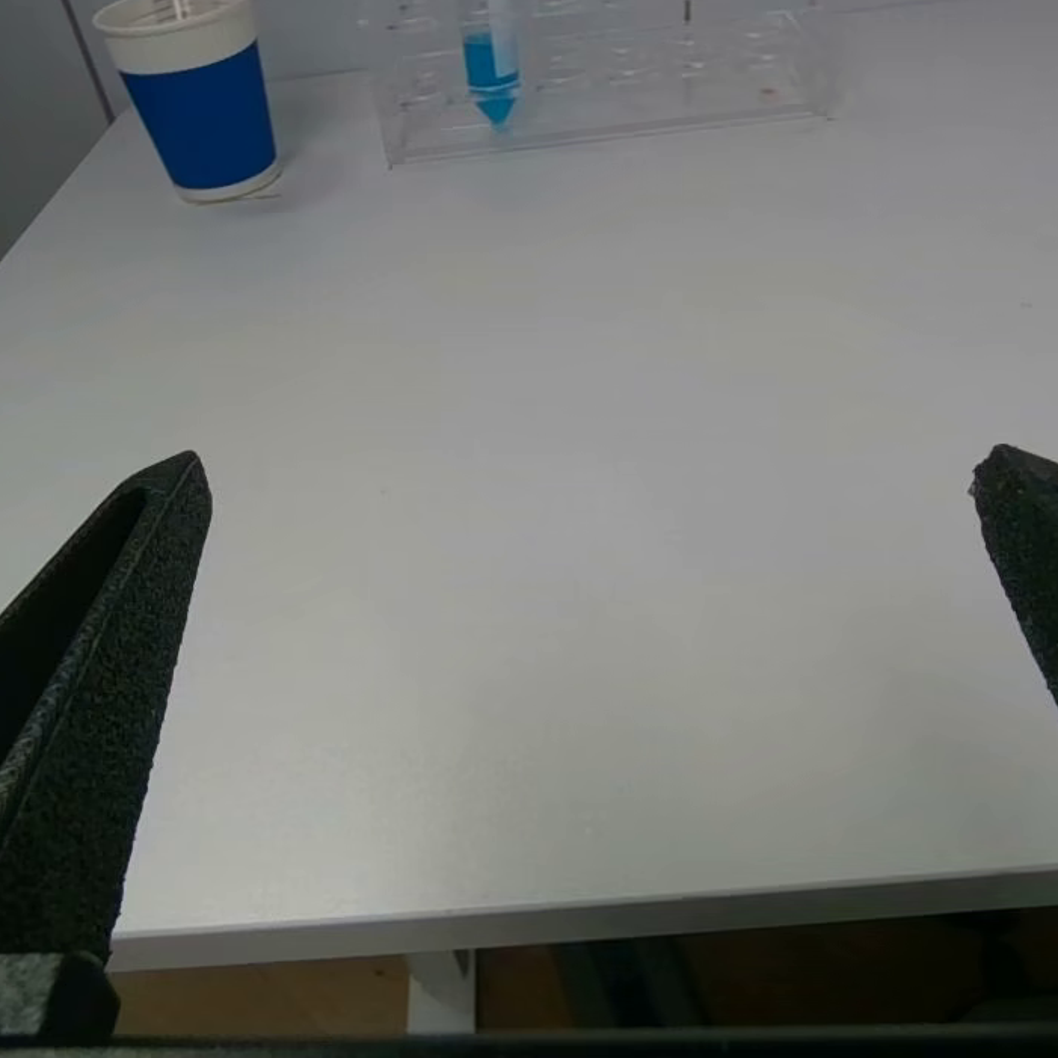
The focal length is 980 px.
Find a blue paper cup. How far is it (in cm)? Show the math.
Pixel: (184, 56)
Opposite edges: (138, 109), (263, 75)
Size in pixels = √((263 - 138)² + (109 - 75)²) = 130 px
Actual size ≈ 6.4 cm
Depth = focal length · actual size / size in pixels = 980 · 6.4 / 130 = 48.2 cm
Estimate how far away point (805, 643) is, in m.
0.259
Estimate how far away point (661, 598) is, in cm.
27.6
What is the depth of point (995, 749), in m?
0.229
